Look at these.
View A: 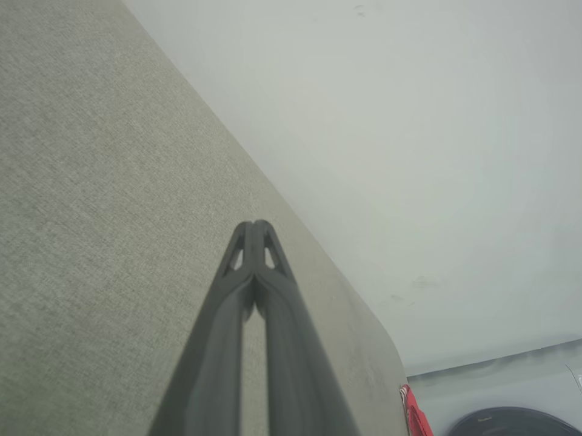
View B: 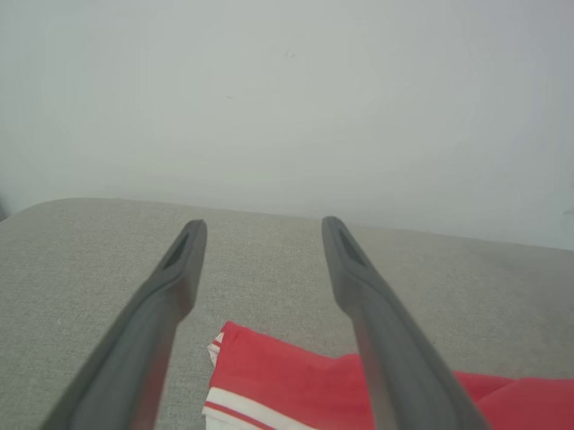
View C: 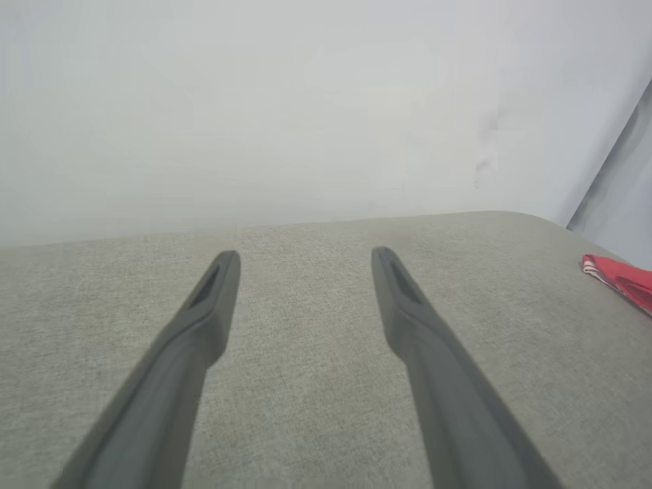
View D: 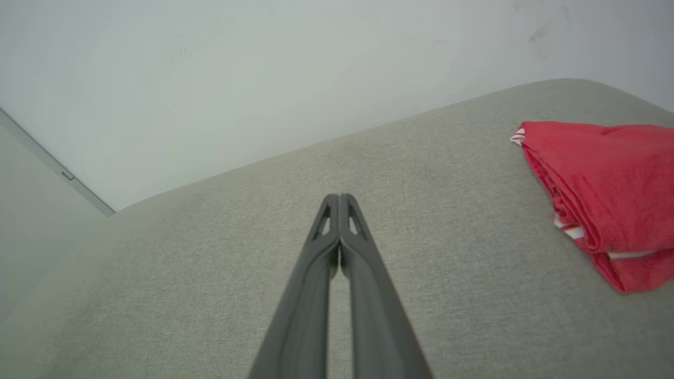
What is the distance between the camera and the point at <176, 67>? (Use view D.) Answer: 61.4 centimetres
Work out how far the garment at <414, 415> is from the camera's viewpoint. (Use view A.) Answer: 53.3 centimetres
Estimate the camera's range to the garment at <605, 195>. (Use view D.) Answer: 17.7 centimetres
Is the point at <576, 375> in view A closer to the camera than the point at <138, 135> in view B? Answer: no
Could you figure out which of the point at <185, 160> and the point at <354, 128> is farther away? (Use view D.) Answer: the point at <185, 160>
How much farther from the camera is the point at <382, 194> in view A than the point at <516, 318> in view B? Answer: 37.8 centimetres
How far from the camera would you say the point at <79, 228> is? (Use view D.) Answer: 86.6 centimetres
